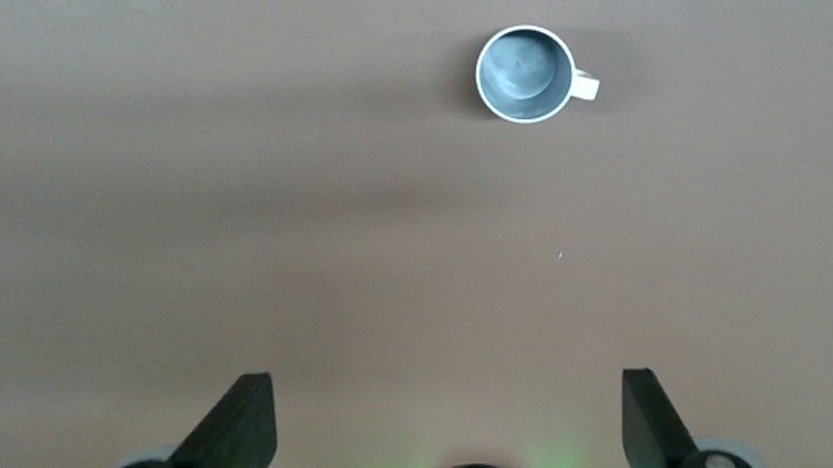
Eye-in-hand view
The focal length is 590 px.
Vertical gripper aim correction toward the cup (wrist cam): Up.
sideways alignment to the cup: 5.2 cm to the right.
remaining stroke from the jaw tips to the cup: 43.3 cm.
